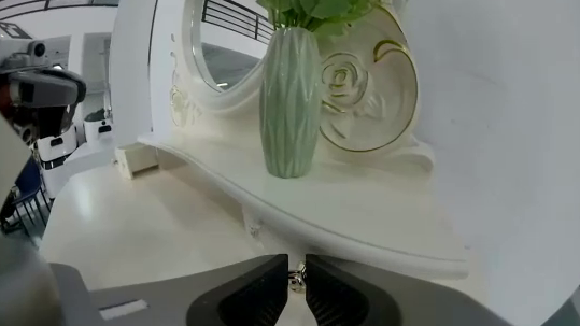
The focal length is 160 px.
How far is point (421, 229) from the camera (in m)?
0.086
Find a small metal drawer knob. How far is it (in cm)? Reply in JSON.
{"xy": [295, 279], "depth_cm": 9.8}
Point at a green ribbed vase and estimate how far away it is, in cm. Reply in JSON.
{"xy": [288, 103], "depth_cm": 10.9}
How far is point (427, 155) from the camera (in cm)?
14.0
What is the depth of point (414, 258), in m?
0.065
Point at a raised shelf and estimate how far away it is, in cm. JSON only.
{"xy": [362, 206], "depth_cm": 10.8}
